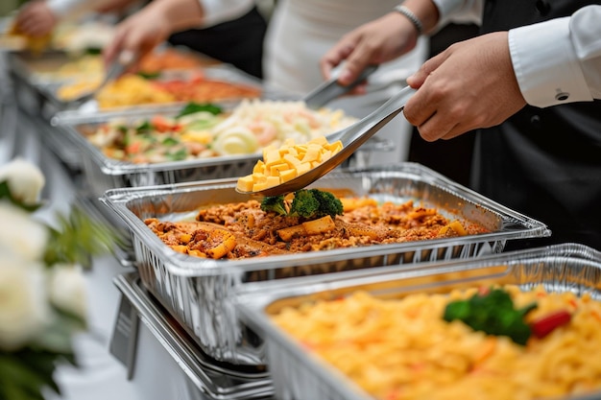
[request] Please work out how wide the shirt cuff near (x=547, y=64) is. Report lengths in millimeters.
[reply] ~64 mm
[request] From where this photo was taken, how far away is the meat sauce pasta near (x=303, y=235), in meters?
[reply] ~1.188 m
